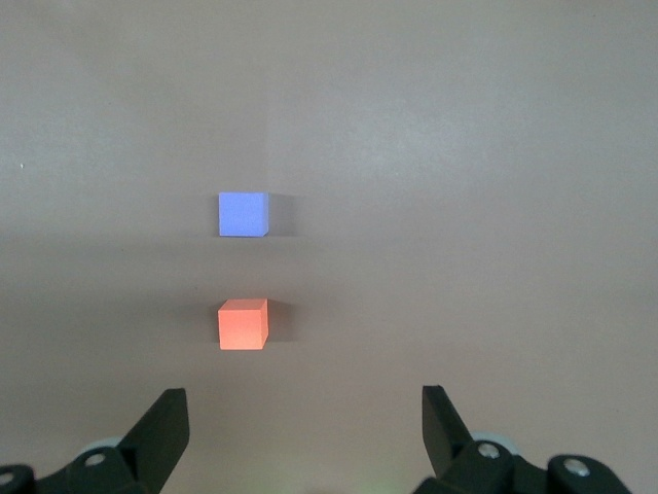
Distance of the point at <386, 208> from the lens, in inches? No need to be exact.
Approx. 24 in.
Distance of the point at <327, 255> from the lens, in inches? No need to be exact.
Approx. 24 in.
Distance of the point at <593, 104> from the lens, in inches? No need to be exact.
Approx. 23 in.
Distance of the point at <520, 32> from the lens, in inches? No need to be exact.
Approx. 22 in.
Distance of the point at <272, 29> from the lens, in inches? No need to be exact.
Approx. 22 in.
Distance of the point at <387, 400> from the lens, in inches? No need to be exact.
Approx. 26 in.
